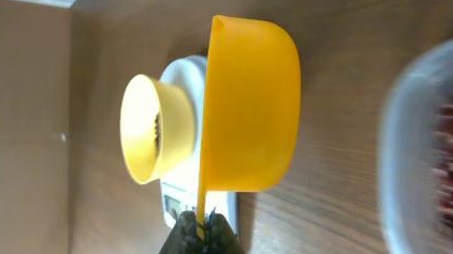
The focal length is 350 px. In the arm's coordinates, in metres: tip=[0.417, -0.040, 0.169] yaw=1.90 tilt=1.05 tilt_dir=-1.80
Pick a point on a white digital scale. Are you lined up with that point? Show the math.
White digital scale: pixel (185, 71)
Spot straight below the gripper: (409, 187)
Error right in the image ≈ -0.257 m
Error up in the image ≈ 0.085 m
Image right, in the arm's axes = (cos(yaw), sin(yaw)) = (cos(1.90), sin(1.90)) = (-0.323, 0.946)
Image up, in the arm's axes = (-sin(yaw), cos(yaw)) = (-0.946, -0.323)
Move = error right × image right + error up × image up = -0.257 × (-0.323, 0.946) + 0.085 × (-0.946, -0.323) = (0.003, -0.271) m
Target = tip + move = (0.417, -0.040) + (0.003, -0.271) = (0.420, -0.311) m
Distance to move = √(0.003² + (-0.271)²) = 0.271 m
Lined up (within 0.02 m)? 0.271 ≥ 0.02, so no
